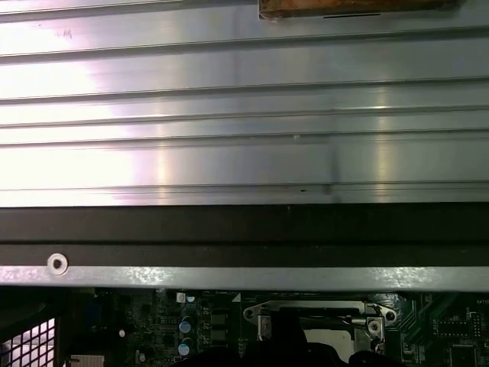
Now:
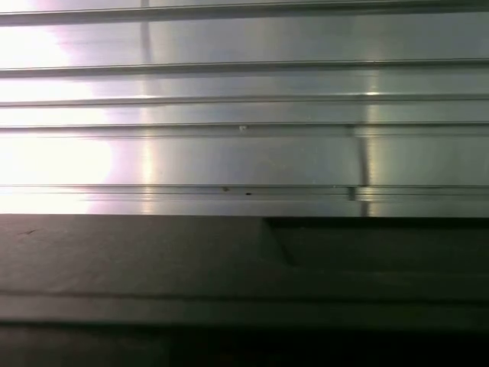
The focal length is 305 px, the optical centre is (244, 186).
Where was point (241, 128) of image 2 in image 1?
[295, 136]
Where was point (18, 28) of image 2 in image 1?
[112, 61]
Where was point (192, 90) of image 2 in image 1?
[255, 107]
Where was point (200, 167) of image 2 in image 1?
[260, 169]
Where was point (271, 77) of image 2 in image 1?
[320, 95]
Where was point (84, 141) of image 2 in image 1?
[164, 150]
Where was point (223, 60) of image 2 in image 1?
[280, 82]
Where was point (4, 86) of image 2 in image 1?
[100, 107]
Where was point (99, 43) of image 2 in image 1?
[178, 71]
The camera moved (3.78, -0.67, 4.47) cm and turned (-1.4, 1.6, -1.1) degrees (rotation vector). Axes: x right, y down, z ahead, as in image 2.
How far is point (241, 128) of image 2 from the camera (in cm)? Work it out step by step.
In image 1: (295, 136)
Lens distortion: small
With the camera's turn undone = (295, 136) rotated by (1.4, -1.6, 1.1) degrees = (288, 129)
Disparity in x = 288 - 241 = 47 px
Pixels from centre = 288 - 244 = 44 px
Depth = (focal length * move right - pixels from centre * move ahead) / disparity = (305 * 3.78 - 44 * 4.47) / 47 = (1152.9 - 196.68) / 47 = 956.22 / 47 = 20.3 cm
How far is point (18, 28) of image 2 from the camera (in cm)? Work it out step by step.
In image 1: (112, 61)
Lens distortion: small
With the camera's turn undone = (112, 61) rotated by (1.4, -1.6, 1.1) degrees = (103, 48)
Disparity in x = 103 - 18 = 85 px
Pixels from centre = 103 - 244 = -141 px
Depth = (focal length * move right - pixels from centre * move ahead) / disparity = (305 * 3.78 - (-141) * 4.47) / 85 = (1152.9 - (-630.27)) / 85 = 1783.17 / 85 = 21.0 cm
